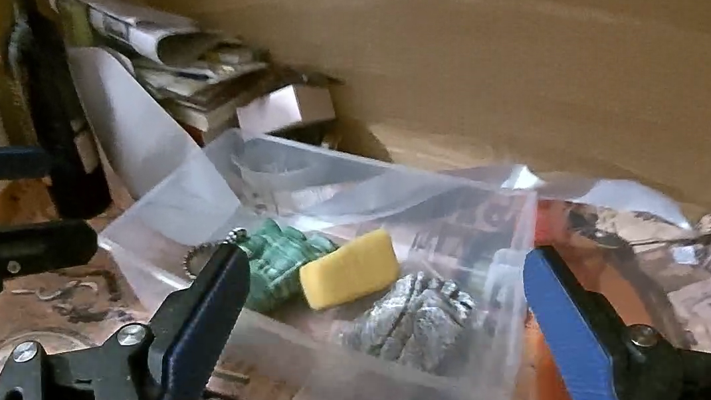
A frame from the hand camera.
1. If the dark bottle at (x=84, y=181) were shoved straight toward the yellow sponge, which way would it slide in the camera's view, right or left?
right
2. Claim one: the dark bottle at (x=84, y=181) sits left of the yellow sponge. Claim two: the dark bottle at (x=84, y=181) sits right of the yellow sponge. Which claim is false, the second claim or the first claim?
the second claim
